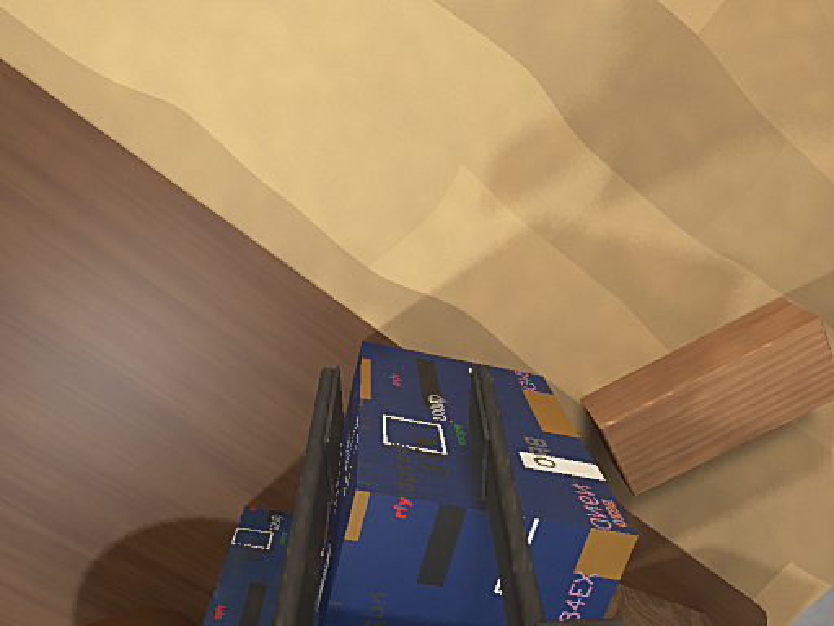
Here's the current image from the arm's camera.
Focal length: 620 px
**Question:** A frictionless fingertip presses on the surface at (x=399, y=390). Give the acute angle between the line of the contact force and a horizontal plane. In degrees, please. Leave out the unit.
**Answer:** 0

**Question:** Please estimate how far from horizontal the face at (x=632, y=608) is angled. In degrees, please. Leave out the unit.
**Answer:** 90

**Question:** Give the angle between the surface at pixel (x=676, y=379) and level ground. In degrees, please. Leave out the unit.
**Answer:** 89

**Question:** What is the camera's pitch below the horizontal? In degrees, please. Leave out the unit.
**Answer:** 70

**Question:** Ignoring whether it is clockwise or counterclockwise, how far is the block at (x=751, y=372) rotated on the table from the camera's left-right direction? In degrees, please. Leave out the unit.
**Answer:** 29

